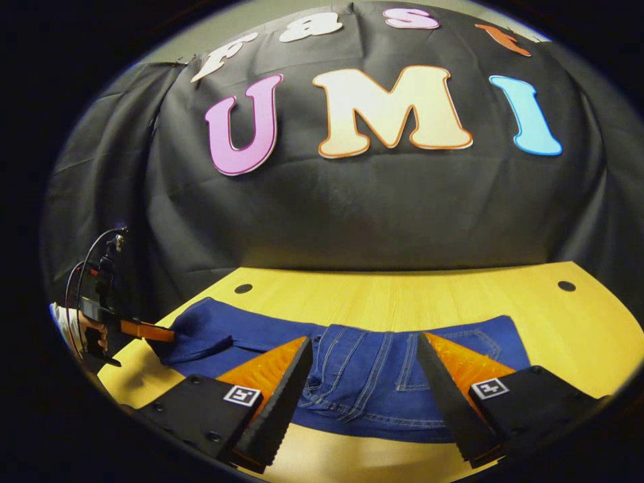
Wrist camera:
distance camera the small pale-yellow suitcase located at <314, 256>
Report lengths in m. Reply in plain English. I can't answer that: there isn't a small pale-yellow suitcase in the photo.
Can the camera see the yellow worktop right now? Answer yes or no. yes
